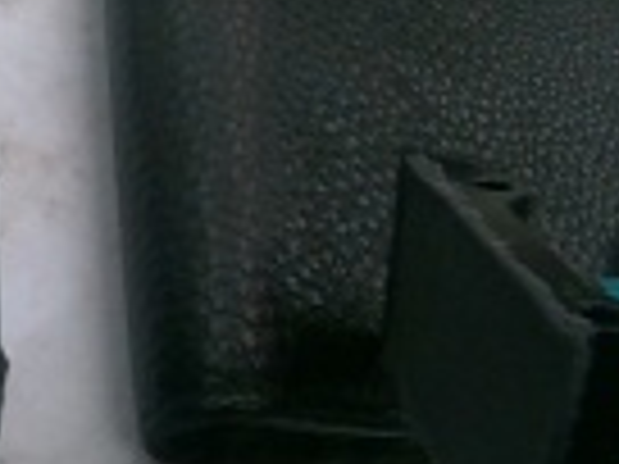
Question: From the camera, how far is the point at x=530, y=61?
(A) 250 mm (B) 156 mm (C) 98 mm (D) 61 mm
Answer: (B)

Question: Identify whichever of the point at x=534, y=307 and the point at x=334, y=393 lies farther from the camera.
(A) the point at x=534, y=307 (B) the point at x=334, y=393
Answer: (B)

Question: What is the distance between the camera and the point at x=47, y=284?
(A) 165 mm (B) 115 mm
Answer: (B)

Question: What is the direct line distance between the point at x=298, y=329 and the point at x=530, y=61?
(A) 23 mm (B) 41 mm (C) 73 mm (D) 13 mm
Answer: (C)

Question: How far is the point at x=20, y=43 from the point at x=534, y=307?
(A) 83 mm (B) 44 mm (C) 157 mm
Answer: (A)

